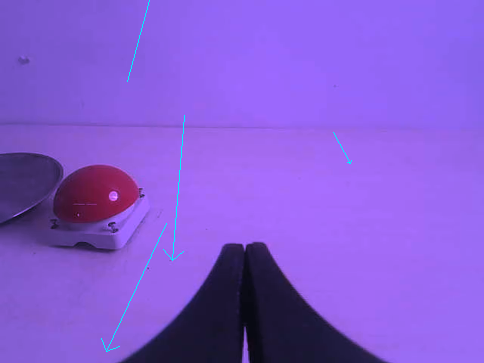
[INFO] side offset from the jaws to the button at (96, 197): 151 mm left
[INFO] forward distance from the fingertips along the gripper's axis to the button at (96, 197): 262 mm
